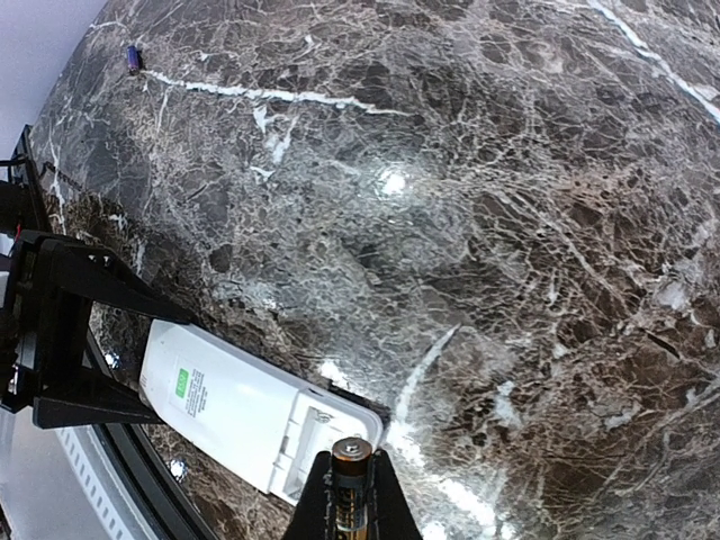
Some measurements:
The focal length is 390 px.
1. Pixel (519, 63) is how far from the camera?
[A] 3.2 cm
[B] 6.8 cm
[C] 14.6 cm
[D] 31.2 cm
C
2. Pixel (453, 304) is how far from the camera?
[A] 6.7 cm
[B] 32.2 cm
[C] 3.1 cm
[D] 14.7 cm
D
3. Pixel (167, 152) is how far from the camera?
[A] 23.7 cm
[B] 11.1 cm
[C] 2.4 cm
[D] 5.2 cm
A
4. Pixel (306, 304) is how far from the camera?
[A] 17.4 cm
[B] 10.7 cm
A
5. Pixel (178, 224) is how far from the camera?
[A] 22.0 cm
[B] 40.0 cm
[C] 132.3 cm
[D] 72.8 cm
A
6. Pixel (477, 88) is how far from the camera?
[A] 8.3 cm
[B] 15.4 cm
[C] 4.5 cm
B
